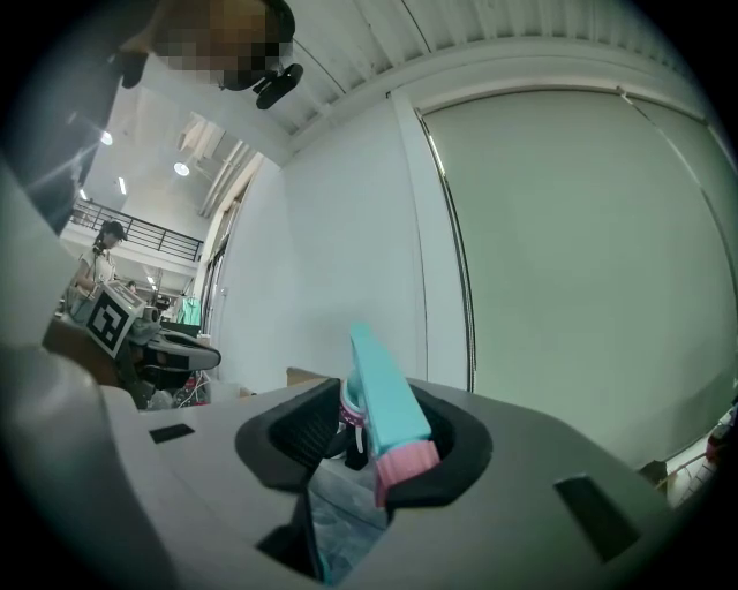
what is distance between the point at (490,191) and the point at (487,212)
Report lengths in metres.
Approx. 0.11 metres.

what is distance between the point at (458,255) and the point at (208,242)
Report lengths in metres.
Approx. 6.17 metres.

what is distance between the point at (392,239) and the point at (381,209)
Report lengths in metres.
Approx. 0.15 metres.

Which is closer to the camera if you compare the point at (458,255) and the point at (381,209)?
The point at (458,255).

Depth of the point at (208,242) from the viewer? Report lengths in metres.
Approx. 3.97 metres.

